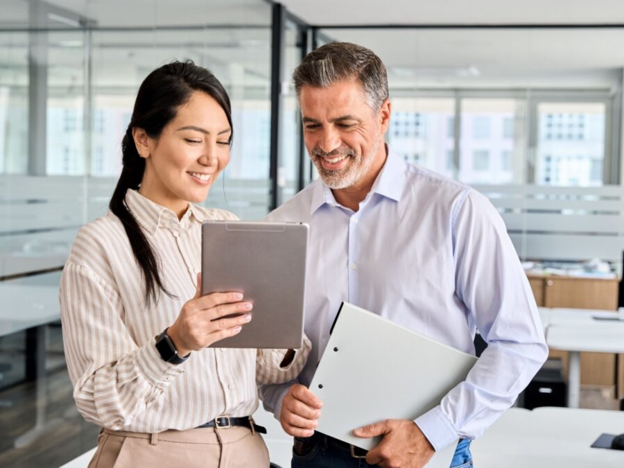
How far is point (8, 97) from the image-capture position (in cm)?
352

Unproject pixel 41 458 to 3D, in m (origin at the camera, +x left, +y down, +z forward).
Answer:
(1.26, 1.05, 4.08)

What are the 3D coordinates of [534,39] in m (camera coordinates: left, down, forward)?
(-1.92, -1.68, 7.59)

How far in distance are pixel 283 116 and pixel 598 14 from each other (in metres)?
2.66

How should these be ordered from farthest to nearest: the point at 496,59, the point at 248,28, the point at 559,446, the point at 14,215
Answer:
the point at 496,59
the point at 248,28
the point at 14,215
the point at 559,446

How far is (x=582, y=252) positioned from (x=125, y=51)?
4.69m

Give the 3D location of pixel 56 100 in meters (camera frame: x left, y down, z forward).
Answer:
(1.13, -0.59, 3.88)

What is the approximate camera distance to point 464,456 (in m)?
1.84

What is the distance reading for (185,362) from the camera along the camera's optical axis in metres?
1.54

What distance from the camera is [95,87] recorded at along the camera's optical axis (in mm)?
4130

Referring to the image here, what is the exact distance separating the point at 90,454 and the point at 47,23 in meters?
1.95

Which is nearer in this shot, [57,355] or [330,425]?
[330,425]

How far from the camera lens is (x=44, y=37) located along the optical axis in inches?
148

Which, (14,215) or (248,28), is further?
(248,28)

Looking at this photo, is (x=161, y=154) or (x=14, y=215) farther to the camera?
(x=14, y=215)

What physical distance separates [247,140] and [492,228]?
4820 millimetres

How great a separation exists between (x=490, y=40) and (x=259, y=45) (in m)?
2.19

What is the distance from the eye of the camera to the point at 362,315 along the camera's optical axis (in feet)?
5.56

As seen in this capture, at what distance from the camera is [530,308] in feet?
5.73

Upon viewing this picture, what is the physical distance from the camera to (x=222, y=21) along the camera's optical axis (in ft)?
19.2

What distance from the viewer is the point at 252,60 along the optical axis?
6559mm

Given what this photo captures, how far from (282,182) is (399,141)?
1.29 metres

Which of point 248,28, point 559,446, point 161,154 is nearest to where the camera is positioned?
point 161,154
